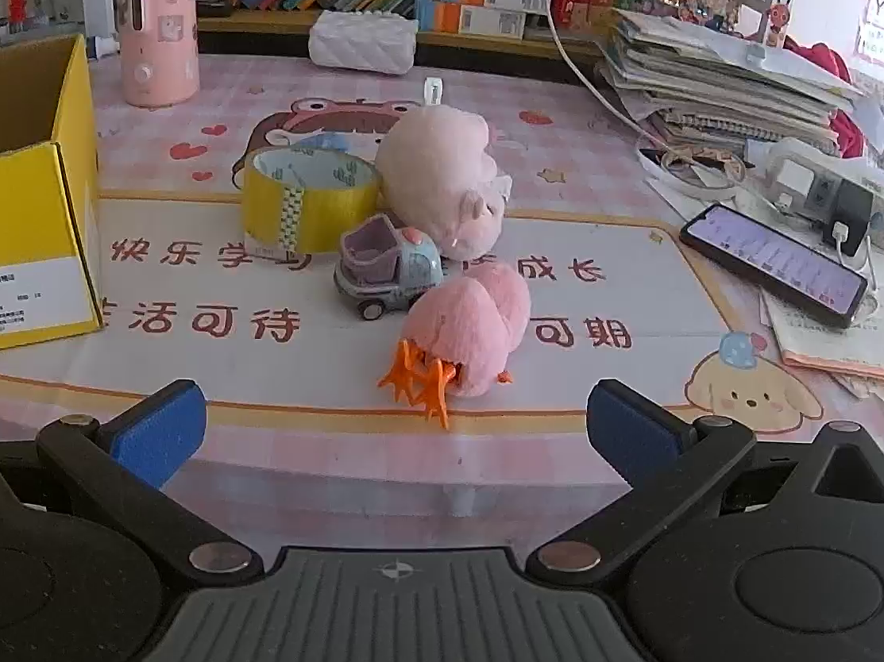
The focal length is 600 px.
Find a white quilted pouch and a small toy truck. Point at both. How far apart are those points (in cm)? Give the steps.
White quilted pouch: at (363, 40), depth ~ 65.6 cm
Small toy truck: at (386, 267), depth ~ 32.6 cm
Offset across the image ~ 25.0 cm
Depth offset = 65.6 - 32.6 = 33.0 cm
Distance = sqrt(offset across the image**2 + depth offset**2) = sqrt(25.0**2 + 33.0**2) = 41.4 cm
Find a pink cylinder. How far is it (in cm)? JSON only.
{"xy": [156, 22], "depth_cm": 52.2}
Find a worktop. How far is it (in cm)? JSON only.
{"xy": [573, 160], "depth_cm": 54.3}
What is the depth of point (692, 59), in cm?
53.9
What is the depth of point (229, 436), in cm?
26.1
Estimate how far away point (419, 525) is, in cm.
26.1
